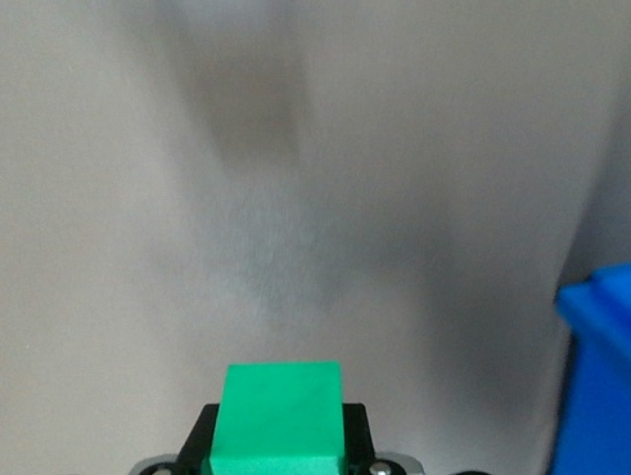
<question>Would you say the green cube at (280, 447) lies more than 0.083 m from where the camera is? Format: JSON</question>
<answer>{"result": true}</answer>
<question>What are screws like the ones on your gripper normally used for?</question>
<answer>Fastening parts together</answer>
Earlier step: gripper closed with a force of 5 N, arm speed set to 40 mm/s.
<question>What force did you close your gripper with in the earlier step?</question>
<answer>I closed my gripper with a force of 5 N.</answer>
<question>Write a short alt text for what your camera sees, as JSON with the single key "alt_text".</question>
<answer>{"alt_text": "A green block at a robot's black gripper, above a plain grey surface with a blue object at the right edge"}</answer>
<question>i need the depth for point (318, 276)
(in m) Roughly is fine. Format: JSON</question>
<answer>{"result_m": 0.27}</answer>
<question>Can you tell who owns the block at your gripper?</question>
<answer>No, I can't tell its owner</answer>
